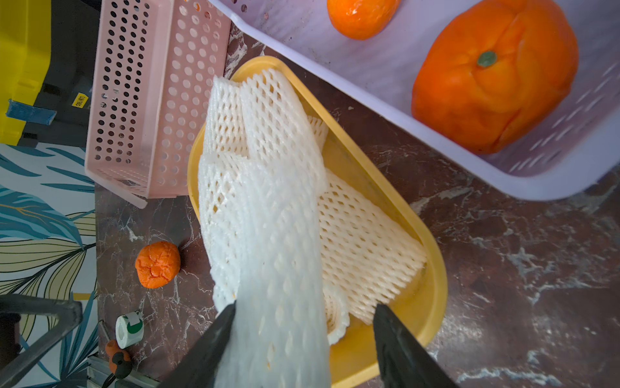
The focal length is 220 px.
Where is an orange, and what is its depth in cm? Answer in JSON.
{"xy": [360, 18], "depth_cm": 17.7}
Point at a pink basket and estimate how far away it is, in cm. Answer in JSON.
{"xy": [151, 39], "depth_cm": 43.0}
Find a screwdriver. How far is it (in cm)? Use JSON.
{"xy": [119, 356], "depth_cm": 43.5}
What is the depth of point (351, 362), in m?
0.150
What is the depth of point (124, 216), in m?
0.493
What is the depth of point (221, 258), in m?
0.145
